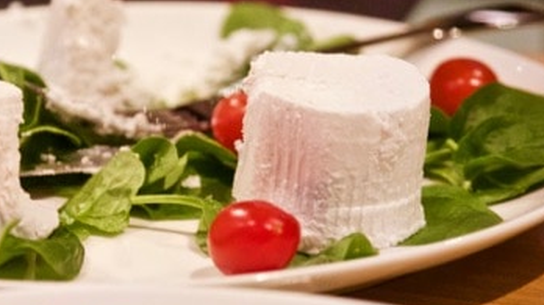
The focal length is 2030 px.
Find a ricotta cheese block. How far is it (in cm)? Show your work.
Position in the image: (336, 144)
Opposite edges: (257, 57), (415, 230)
Size in the image = √((415 − 257)² + (230 − 57)²) = 234 px
Real size ≈ 6.2 cm
Depth = focal length × real size ÷ size in the image = 2030 × 6.2 ÷ 234 = 53.8 cm
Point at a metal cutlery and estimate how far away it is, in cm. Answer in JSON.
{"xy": [413, 30], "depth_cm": 67.5}
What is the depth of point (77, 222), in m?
0.548
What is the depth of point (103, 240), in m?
0.550
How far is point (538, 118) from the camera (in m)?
0.602
